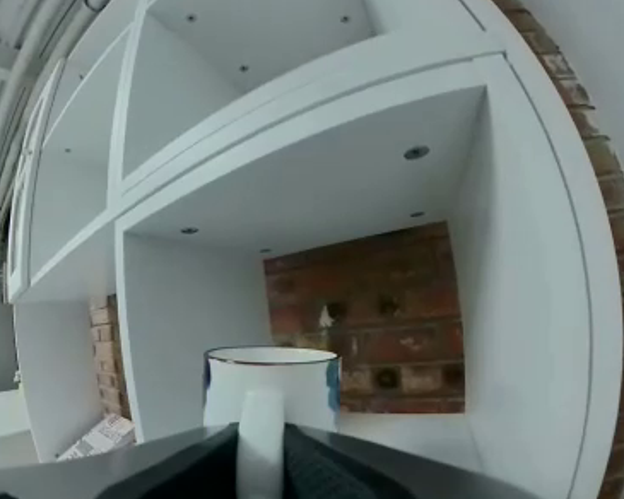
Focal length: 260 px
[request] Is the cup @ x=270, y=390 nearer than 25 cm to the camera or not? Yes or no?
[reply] yes
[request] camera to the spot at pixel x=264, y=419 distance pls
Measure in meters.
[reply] 0.089 m
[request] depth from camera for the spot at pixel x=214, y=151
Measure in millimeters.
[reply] 150 mm
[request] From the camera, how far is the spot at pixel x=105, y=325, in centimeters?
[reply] 70.0 cm
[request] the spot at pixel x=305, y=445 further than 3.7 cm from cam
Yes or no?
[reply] yes
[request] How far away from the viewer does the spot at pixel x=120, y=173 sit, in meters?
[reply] 0.197 m
